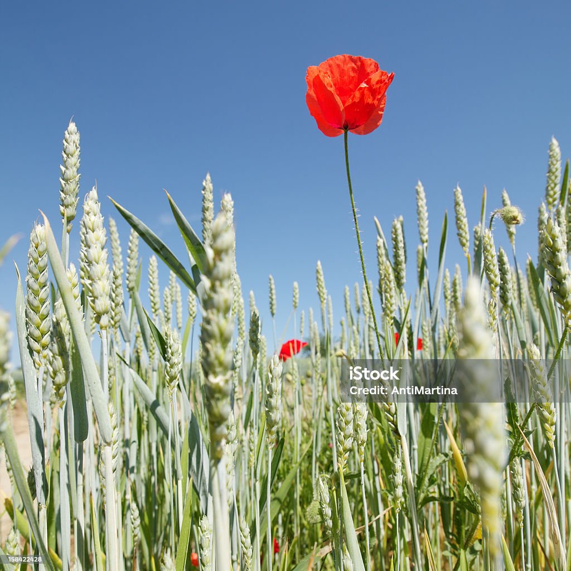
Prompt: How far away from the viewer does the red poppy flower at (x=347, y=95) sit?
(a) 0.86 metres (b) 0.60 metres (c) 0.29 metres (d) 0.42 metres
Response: d

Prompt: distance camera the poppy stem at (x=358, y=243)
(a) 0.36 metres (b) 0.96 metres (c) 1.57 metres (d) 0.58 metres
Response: a

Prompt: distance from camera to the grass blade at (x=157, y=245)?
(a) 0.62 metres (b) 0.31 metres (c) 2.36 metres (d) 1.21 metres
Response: b

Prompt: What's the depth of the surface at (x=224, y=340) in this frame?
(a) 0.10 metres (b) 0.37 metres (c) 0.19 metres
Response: c

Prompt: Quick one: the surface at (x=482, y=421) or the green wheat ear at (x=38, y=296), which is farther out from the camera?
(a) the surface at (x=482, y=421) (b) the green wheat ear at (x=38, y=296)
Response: b

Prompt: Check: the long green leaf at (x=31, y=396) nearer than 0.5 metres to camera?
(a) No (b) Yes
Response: b

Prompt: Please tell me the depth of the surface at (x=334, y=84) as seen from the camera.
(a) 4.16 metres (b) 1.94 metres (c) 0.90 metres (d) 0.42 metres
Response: d

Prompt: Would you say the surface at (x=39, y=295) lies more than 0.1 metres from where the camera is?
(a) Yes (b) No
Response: a

